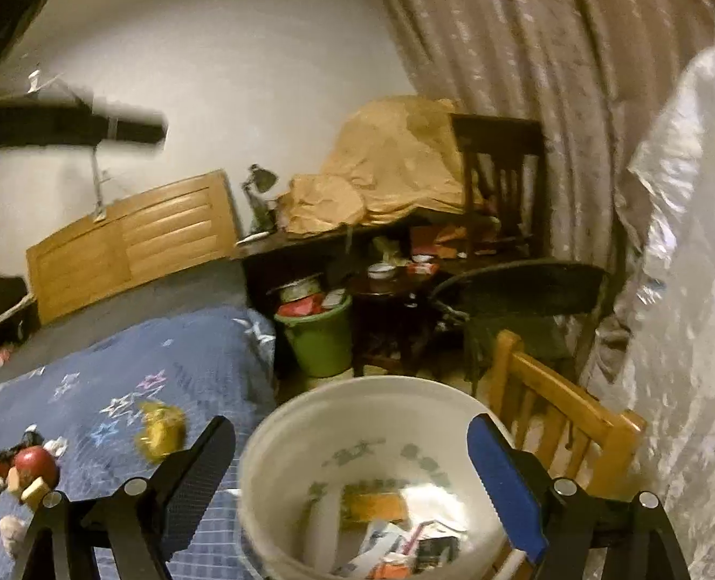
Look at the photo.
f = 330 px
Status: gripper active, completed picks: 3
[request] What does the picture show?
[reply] It shows a gripper above a white bucket in a bedroom with a bed, chairs and a cluttered desk.
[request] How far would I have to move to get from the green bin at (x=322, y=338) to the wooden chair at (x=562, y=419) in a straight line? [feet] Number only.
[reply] 3.6
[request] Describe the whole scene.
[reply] A gripper is held over a large white bucket with assorted items inside, in a cluttered bedroom. A bed with blue bedding and a wooden headboard is on the left, with a dark desk and a green bin behind. Chairs and patterned curtains are on the right.
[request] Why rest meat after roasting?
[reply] Resting lets the juices settle so the meat stays moist when it is cut.
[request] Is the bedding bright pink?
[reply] No, it's blue.
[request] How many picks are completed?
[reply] The status says 3 picks are completed.
